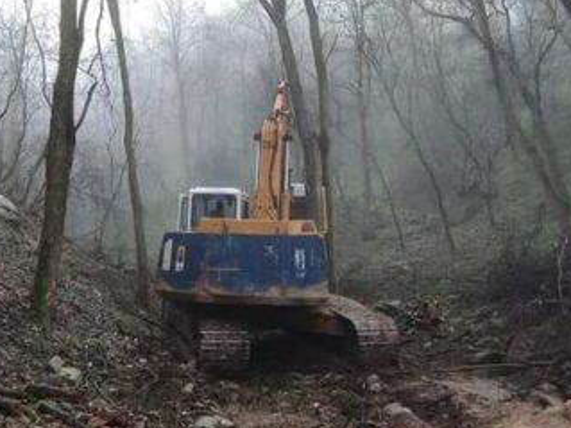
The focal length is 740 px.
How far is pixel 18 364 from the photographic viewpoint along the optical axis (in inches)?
280

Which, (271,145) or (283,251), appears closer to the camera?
(283,251)

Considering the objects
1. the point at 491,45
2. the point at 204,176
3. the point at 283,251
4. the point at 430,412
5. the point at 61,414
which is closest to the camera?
the point at 61,414

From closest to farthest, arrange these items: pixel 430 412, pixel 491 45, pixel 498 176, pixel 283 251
pixel 430 412 < pixel 283 251 < pixel 491 45 < pixel 498 176

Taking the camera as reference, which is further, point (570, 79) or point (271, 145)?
point (570, 79)

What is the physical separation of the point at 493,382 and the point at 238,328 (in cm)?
333

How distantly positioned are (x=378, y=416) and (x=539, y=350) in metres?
3.98

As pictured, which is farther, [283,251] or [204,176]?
[204,176]

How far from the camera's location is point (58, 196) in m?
8.86

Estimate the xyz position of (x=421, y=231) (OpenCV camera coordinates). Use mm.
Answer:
(4993, 627, 27631)

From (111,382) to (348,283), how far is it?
1173 cm

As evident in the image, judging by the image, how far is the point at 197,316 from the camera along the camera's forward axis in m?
11.0

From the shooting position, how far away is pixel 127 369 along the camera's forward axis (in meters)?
8.68

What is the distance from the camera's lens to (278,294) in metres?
10.2

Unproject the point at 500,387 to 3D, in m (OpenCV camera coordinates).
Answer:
(2.57, 2.07, 9.13)

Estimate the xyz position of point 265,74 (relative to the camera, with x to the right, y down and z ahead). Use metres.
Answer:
(-0.99, -6.86, 35.91)

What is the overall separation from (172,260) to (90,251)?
9.36 meters

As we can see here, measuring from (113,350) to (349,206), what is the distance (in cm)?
2379

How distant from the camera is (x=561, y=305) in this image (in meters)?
12.0

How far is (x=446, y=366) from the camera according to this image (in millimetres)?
10808

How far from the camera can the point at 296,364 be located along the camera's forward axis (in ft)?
35.9

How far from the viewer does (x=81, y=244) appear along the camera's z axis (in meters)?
22.8

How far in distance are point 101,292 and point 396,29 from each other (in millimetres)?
26471
